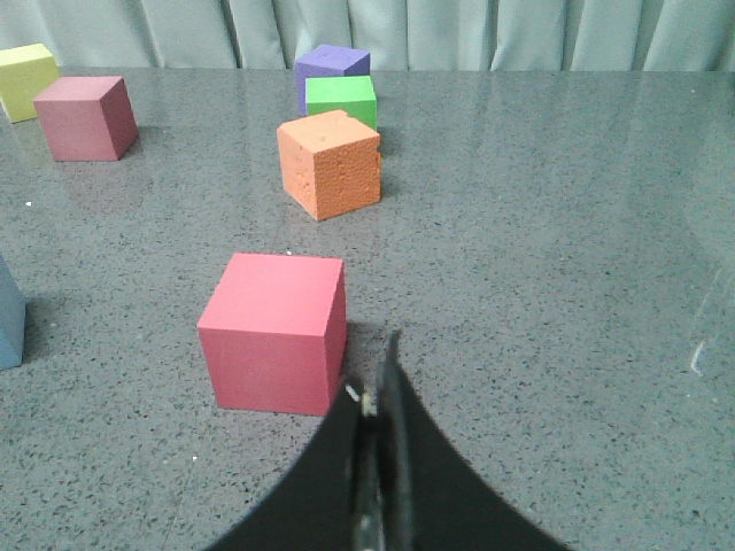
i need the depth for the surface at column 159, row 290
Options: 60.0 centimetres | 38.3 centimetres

38.3 centimetres

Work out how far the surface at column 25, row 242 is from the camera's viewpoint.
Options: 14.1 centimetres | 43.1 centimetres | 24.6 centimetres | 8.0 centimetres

43.1 centimetres

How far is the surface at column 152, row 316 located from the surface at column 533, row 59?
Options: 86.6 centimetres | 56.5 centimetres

56.5 centimetres

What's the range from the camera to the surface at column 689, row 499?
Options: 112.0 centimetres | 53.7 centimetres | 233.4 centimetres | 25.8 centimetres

25.8 centimetres

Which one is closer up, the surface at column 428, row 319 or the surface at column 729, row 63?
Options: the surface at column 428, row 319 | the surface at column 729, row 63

the surface at column 428, row 319

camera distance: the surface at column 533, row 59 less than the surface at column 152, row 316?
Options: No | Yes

No

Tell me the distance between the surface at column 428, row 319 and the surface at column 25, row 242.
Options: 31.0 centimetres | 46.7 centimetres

31.0 centimetres

